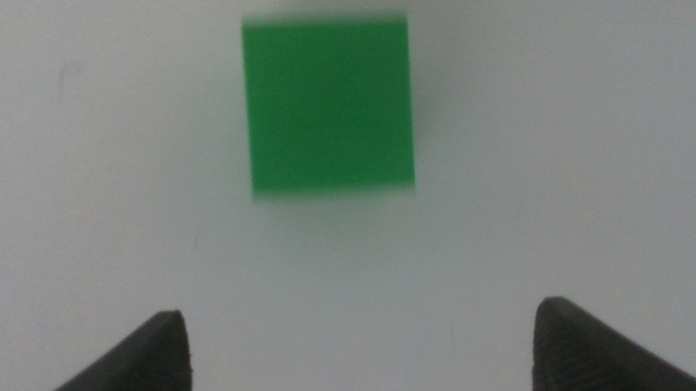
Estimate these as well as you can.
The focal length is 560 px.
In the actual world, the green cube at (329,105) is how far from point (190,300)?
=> 10.2 centimetres
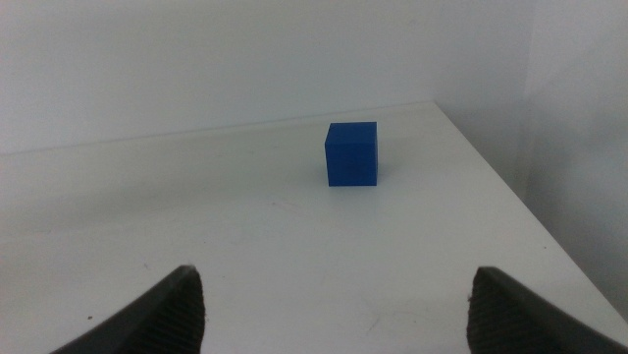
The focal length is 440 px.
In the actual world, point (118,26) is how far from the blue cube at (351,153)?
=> 35.4 centimetres
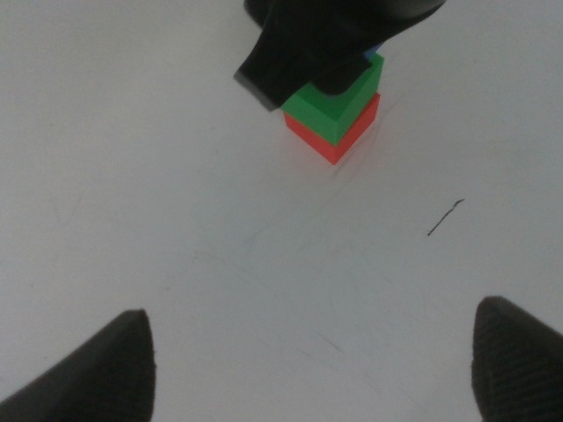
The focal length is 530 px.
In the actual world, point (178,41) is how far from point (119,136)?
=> 9.5 centimetres
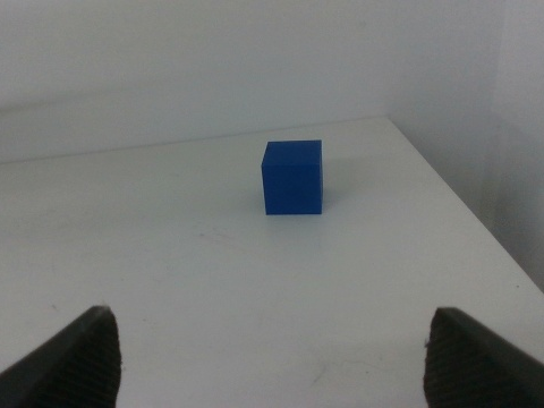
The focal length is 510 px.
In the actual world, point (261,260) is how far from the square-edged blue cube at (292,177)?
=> 7.8 centimetres
